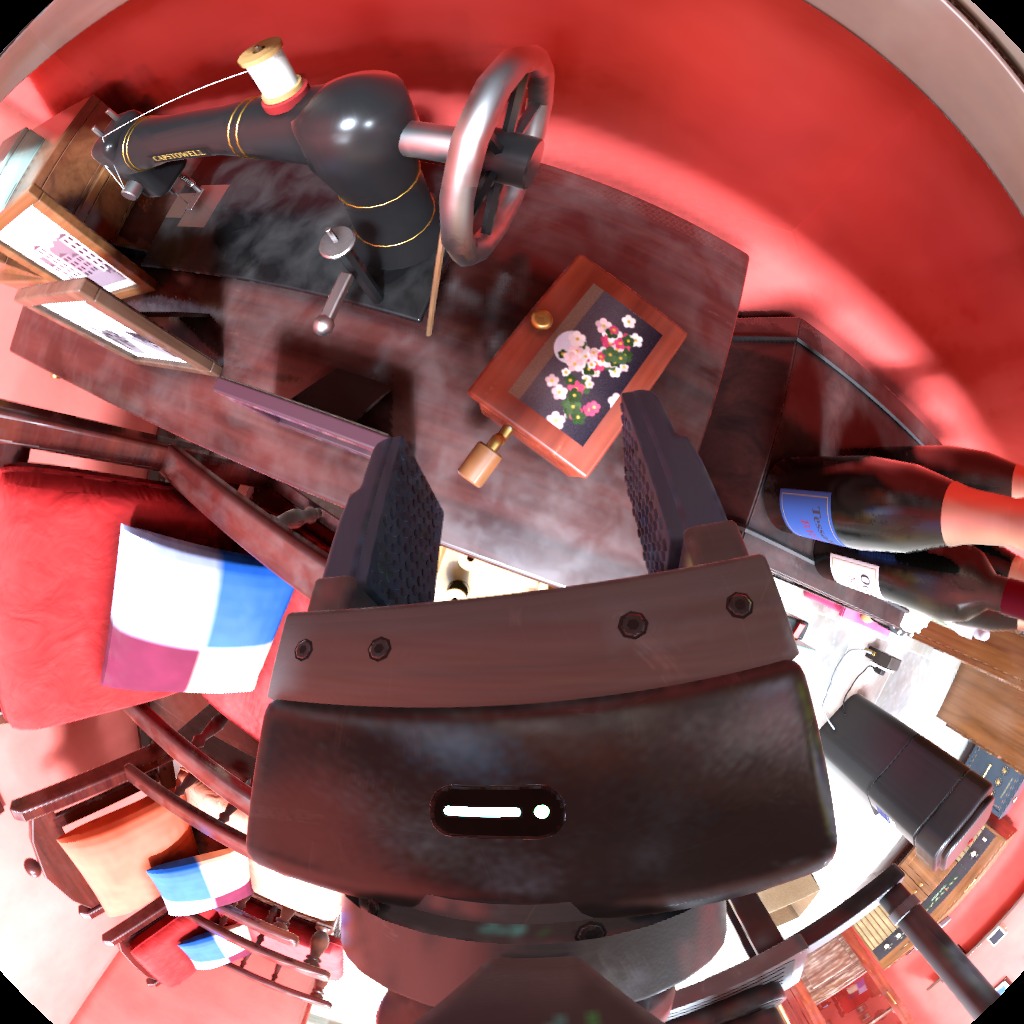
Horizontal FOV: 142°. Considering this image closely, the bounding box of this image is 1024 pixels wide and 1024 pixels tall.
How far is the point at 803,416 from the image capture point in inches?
14.81

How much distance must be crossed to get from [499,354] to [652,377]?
0.341 feet

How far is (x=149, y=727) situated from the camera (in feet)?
1.684

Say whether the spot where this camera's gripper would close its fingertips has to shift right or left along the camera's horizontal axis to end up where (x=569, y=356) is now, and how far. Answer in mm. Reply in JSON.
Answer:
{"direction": "right", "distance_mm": 35}

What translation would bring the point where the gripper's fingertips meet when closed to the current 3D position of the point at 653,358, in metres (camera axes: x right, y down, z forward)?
(0.094, -0.088, 0.129)

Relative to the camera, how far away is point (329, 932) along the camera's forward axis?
83.0cm

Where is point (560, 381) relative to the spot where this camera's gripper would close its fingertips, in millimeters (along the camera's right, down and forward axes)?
(28, -68, 128)

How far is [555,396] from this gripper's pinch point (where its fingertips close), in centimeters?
14.4

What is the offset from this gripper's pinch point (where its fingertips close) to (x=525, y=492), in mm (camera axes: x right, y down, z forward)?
(8, 1, 206)

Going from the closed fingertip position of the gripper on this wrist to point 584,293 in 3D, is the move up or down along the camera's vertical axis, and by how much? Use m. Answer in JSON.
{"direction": "up", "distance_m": 0.132}

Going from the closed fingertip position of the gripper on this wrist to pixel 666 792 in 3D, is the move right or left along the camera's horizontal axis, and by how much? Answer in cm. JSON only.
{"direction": "right", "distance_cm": 1.7}

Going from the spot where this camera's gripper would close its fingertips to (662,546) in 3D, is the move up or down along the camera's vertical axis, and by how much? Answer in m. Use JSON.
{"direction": "down", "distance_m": 0.024}

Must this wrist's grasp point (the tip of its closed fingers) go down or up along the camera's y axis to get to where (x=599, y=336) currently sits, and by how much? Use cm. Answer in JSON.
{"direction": "up", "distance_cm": 10.1}

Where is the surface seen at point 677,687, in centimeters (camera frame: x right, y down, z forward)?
(2.4, 2.5, 5.3)

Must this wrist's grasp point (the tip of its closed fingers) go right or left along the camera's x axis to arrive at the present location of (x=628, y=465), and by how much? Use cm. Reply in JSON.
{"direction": "right", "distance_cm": 3.2}

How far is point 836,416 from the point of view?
377mm

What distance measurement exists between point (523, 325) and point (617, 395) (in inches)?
3.05

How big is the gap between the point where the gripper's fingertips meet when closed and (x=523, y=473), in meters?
0.205

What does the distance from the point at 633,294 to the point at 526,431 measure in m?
0.126

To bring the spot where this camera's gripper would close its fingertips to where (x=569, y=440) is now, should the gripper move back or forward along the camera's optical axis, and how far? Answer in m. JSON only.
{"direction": "forward", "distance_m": 0.133}
